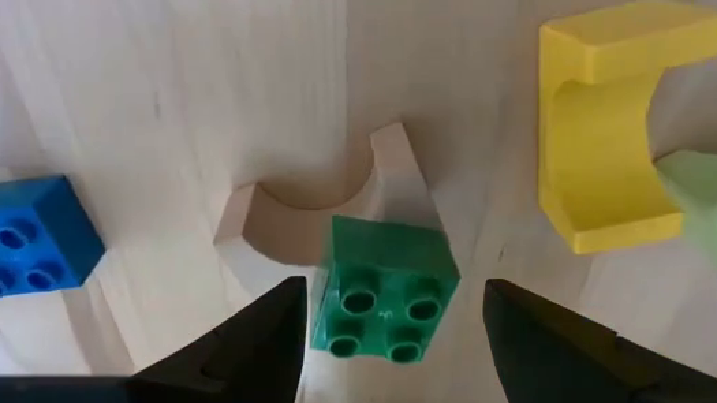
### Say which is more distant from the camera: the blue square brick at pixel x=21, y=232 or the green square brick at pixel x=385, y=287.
blue square brick

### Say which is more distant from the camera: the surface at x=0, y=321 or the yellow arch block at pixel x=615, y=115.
surface at x=0, y=321

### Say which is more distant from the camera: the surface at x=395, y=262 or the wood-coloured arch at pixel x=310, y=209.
wood-coloured arch at pixel x=310, y=209

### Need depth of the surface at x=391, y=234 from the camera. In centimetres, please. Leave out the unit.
11.2

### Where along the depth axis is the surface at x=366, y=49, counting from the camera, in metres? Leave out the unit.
0.123

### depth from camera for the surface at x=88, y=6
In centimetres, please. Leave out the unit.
11.3

